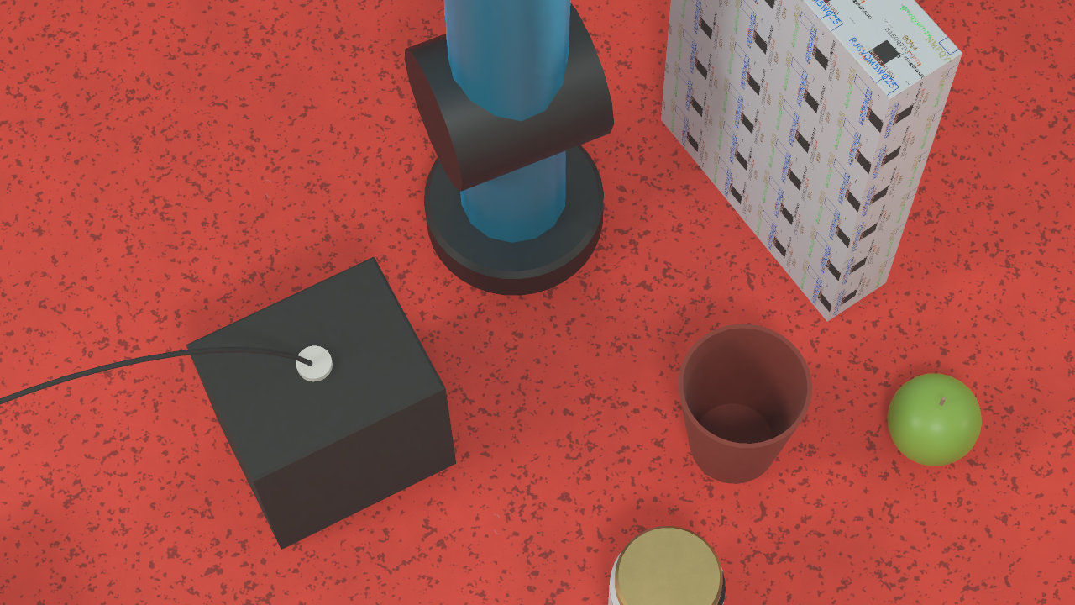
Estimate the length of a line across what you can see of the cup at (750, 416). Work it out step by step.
True size ≈ 10.3 cm
Opposite edges: (732, 324), (762, 473)
Size in pixels = sqrt((762 - 732)^2 + (473 - 324)^2) = 152 px
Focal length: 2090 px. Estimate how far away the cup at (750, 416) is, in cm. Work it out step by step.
Depth = focal length * true size / size in pixels = 2090 * 10.3 / 152 = 141.6 cm
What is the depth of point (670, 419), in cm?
141.1
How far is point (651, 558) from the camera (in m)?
1.27
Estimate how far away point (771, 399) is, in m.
1.38
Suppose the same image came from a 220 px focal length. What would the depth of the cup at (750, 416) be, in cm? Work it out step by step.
Depth = focal length * true size / size in pixels = 220 * 10.3 / 152 = 14.9 cm
